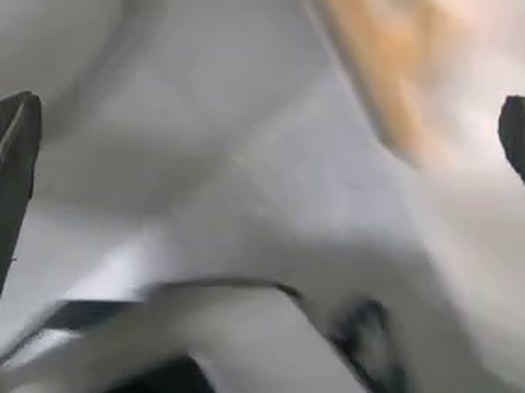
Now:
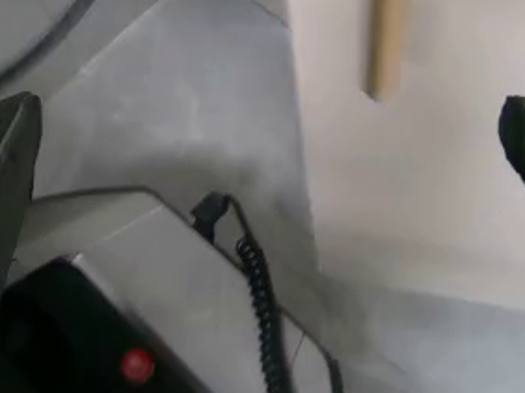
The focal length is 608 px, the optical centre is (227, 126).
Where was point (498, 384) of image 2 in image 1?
out of view
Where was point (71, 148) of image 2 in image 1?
[235, 218]
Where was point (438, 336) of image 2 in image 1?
out of view
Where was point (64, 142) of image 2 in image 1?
[229, 211]
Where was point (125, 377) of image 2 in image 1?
out of view
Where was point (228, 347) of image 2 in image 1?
out of view
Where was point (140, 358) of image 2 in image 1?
out of view
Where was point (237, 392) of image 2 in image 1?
out of view
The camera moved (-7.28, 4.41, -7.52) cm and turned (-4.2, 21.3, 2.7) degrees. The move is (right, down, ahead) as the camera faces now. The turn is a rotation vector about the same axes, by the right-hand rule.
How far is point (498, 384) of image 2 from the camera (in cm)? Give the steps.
Same point in image 1: out of view, so can't triangulate
Estimated depth ≈ 69.3 cm
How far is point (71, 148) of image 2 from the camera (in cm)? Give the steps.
Same point in image 1: (235, 218)
Lens distortion: small
With the camera's turn undone = (235, 218) rotated by (4.2, -21.3, -2.7) degrees = (4, 182)
Shift in x = 4 - 71 = -67 px
Pixels from centre = 4 - 227 = -223 px
Depth = (focal length · move right - pixels from centre · move ahead) / shift = (608 · (-7.28) - (-223) · (-7.52)) / (-67) = (-4426.24 - 1676.96) / (-67) = -6103.2 / (-67) = 91.1 cm
